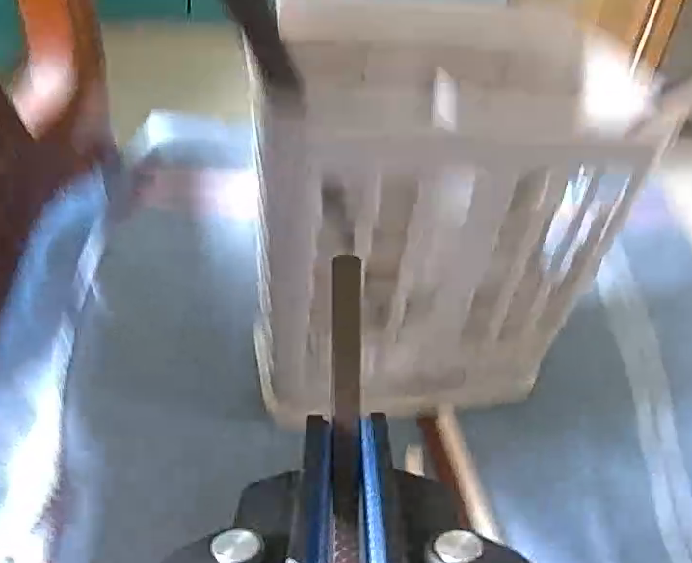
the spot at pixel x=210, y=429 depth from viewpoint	24.1 cm
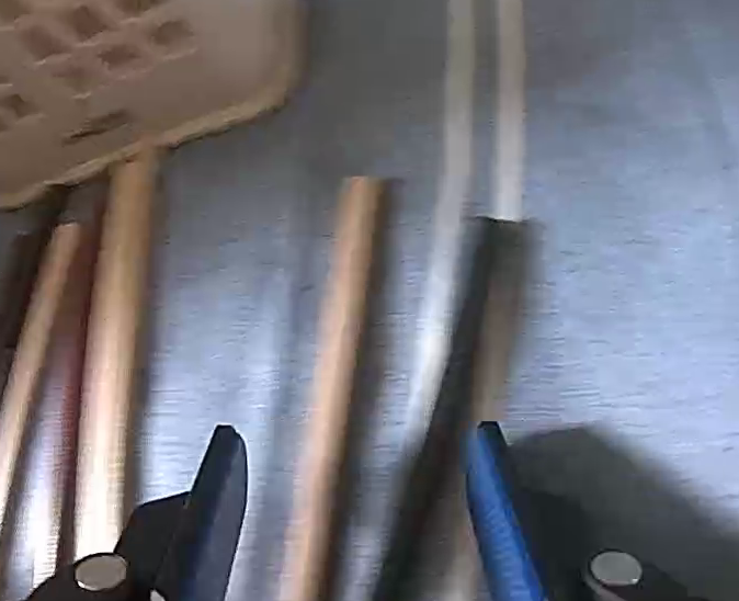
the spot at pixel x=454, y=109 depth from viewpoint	16.2 cm
